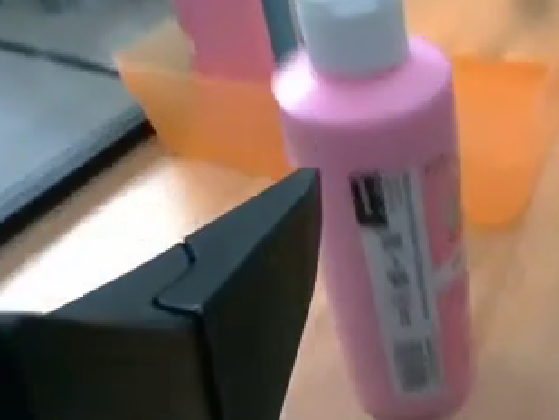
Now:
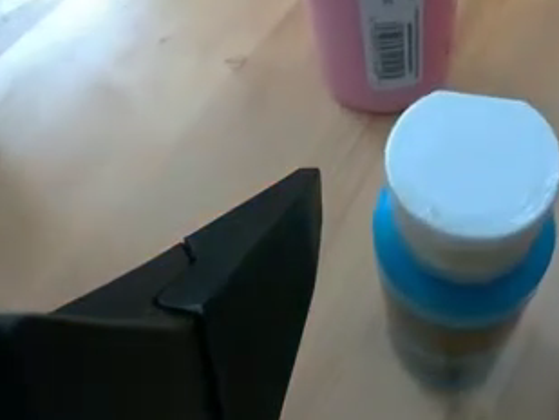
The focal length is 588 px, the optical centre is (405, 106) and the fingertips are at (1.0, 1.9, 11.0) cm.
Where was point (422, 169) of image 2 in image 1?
out of view
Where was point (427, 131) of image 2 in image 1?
out of view
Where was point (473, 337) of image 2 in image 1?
out of view
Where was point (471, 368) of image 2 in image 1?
out of view
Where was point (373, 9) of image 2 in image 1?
[393, 332]
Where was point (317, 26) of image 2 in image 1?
[344, 348]
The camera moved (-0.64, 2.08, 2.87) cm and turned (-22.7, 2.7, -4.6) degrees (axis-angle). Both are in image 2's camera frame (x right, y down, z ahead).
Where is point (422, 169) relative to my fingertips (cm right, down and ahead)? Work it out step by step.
Same point in image 1: out of view, so can't triangulate
Depth ≈ 9.4 cm
Right of the camera = (x - centre x) * depth / focal length = (422 - 405) * 9.4 / 588 = 0.3 cm
Down from the camera = (y - centre y) * depth / focal length = (169 - 106) * 9.4 / 588 = 1.0 cm
From the fingertips = (right, down, depth) - fingertips = (0.3, 1.0, 9.4) - (1.0, 1.9, 11.0) = (-0.7, -0.9, -1.6) cm
Between the fingers? maybe
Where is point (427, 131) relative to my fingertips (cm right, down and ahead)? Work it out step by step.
Same point in image 1: out of view, so can't triangulate
Depth ≈ 9.8 cm
Right of the camera = (x - centre x) * depth / focal length = (427 - 405) * 9.8 / 588 = 0.4 cm
Down from the camera = (y - centre y) * depth / focal length = (131 - 106) * 9.8 / 588 = 0.4 cm
From the fingertips = (right, down, depth) - fingertips = (0.4, 0.4, 9.8) - (1.0, 1.9, 11.0) = (-0.6, -1.5, -1.2) cm
Between the fingers? maybe
